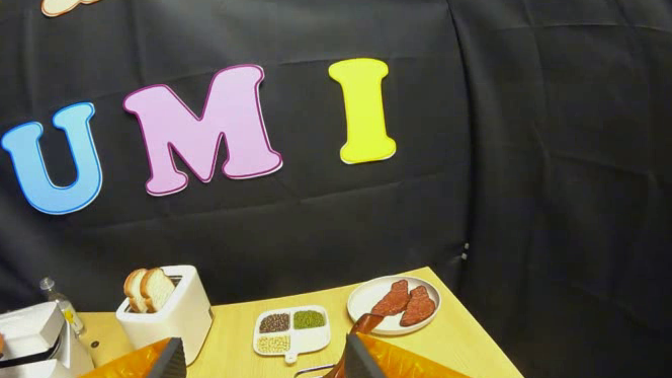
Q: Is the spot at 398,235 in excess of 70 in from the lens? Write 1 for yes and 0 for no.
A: 0
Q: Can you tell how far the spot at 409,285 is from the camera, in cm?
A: The camera is 70.7 cm from the spot at 409,285.
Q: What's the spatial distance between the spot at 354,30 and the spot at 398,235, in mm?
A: 655 mm
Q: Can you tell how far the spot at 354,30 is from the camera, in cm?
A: Estimated at 79.4 cm.
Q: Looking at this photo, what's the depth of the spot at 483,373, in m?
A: It's 0.424 m away.
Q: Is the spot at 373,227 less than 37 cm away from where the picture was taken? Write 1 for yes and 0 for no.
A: 0
